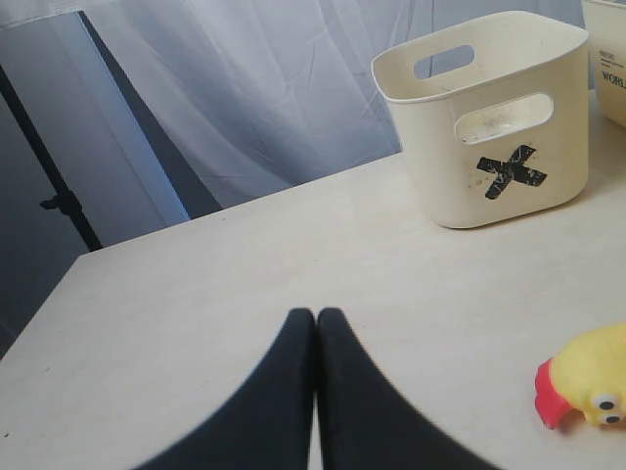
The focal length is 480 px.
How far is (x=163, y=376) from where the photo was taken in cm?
43.5

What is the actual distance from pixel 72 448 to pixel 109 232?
2.371ft

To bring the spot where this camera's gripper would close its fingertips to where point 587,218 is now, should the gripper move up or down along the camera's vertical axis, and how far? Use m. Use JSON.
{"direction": "up", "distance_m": 0.027}

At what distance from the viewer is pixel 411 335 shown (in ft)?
1.25

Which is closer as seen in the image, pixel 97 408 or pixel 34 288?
pixel 97 408

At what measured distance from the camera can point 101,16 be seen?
81.4 cm

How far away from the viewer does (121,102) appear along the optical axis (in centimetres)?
95.4

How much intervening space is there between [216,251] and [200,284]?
6.7cm

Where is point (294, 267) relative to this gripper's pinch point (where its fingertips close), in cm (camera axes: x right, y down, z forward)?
(-1.9, 2.7, 39.7)

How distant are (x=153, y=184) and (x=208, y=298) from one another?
62.2 centimetres

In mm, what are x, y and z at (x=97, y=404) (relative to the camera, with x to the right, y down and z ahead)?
(-191, 171, 433)

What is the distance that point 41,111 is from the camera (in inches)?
35.66

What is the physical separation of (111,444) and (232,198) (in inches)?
26.46

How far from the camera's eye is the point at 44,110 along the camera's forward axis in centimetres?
91.0

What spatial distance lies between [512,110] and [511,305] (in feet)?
1.10

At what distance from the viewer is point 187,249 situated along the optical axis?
645 millimetres

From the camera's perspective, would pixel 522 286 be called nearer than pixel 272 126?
Yes

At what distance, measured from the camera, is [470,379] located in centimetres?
32.8

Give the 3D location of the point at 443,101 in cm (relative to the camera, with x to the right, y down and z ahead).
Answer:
(10.9, -9.2, 39.9)

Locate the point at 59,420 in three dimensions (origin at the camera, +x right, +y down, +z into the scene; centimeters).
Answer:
(-22.4, 18.4, 43.2)

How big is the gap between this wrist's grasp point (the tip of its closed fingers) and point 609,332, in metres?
0.24

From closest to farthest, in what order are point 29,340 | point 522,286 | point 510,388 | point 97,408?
point 510,388
point 522,286
point 97,408
point 29,340

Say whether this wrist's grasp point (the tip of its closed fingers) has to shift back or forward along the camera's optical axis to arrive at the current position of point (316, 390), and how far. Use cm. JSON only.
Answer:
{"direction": "back", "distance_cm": 2.1}

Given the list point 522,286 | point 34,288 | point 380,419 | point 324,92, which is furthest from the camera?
point 34,288

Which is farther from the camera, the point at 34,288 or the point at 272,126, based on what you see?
the point at 34,288

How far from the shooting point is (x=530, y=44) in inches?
21.03

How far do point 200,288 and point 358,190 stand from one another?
0.23m
